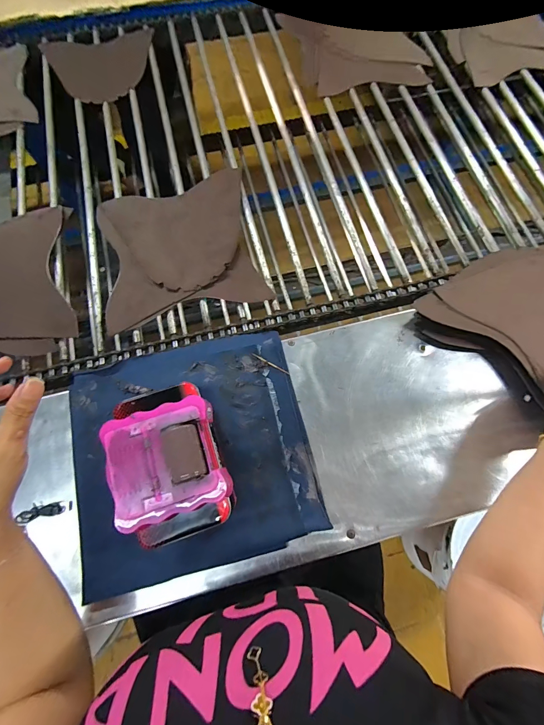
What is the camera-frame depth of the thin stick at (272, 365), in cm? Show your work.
Edge pixels: (252, 354), (289, 375)
Physical span across the view ≈ 6.3 cm
Apparent span = √((289 - 252)² + (375 - 354)²) = 43 px
Focal length ≈ 330 px
Depth = focal length × physical span / apparent span = 330 × 6.3 / 43 = 48.3 cm
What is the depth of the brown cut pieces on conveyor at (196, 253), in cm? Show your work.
Edge pixels: (106, 329), (273, 292)
Physical span across the view ≈ 29.9 cm
Apparent span = √((273 - 106)² + (329 - 292)²) = 171 px
Depth = focal length × physical span / apparent span = 330 × 29.9 / 171 = 57.7 cm
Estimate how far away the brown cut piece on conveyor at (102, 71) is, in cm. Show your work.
Edge pixels: (40, 49), (152, 34)
Physical span across the view ≈ 24.6 cm
Apparent span = √((152 - 40)² + (49 - 34)²) = 113 px
Depth = focal length × physical span / apparent span = 330 × 24.6 / 113 = 71.8 cm
